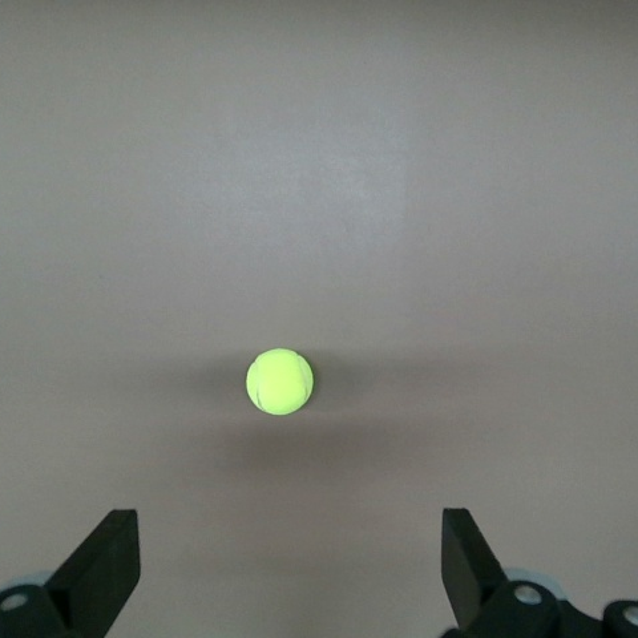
The lateral shift required before the jaws line up with the small fuzzy yellow-green tennis ball is 3.0 cm left.
Counting only the direction the gripper points, the small fuzzy yellow-green tennis ball is ahead of the jaw tips by 31.0 cm.
